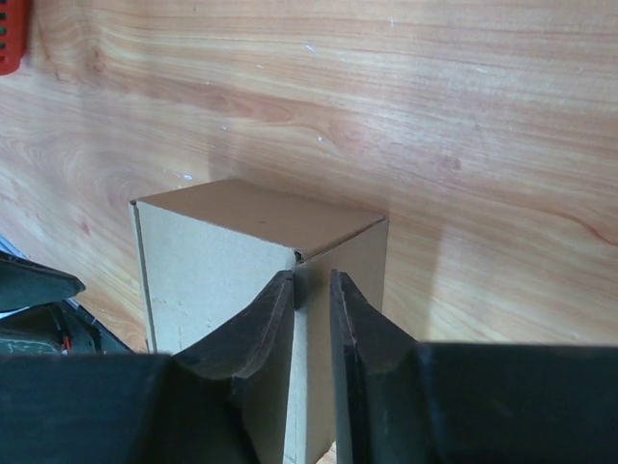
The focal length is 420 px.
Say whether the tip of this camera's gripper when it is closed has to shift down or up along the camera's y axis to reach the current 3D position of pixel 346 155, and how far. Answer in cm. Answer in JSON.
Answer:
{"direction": "up", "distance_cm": 5.2}

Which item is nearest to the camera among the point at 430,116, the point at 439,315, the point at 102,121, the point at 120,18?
the point at 430,116

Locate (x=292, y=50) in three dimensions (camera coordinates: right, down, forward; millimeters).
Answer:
(-8, -84, 192)

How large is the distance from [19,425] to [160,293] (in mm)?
182

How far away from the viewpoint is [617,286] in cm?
13.6

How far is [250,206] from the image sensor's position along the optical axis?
0.197 meters

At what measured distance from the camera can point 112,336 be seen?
1.451 feet

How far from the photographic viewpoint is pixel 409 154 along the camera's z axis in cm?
17.0

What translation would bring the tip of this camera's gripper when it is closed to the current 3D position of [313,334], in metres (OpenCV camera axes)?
(0.007, 0.022, 0.007)

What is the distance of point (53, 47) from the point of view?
1.126 ft

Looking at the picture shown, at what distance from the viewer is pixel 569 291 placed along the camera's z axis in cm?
14.6

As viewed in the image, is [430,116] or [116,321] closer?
[430,116]

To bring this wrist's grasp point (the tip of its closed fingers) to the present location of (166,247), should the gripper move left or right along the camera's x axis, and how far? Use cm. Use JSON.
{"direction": "left", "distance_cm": 6.1}

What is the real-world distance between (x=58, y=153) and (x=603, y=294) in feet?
1.447

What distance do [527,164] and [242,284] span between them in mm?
115

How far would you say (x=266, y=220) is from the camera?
17.7 cm

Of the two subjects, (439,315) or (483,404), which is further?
(439,315)

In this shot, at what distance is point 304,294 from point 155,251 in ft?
0.289

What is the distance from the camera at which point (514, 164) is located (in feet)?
0.478

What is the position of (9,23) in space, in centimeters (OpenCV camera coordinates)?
(-24.7, -17.2, 33.9)

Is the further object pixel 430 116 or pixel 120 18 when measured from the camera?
pixel 120 18

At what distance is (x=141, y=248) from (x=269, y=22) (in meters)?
0.126

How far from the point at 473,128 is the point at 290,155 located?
9.3 centimetres

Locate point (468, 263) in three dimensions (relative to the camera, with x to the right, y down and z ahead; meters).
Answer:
(0.065, 0.013, 0.167)

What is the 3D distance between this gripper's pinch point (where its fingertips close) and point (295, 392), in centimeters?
4.8

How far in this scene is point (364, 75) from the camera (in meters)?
0.172

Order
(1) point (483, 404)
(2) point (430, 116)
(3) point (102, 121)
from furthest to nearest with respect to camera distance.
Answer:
1. (3) point (102, 121)
2. (2) point (430, 116)
3. (1) point (483, 404)
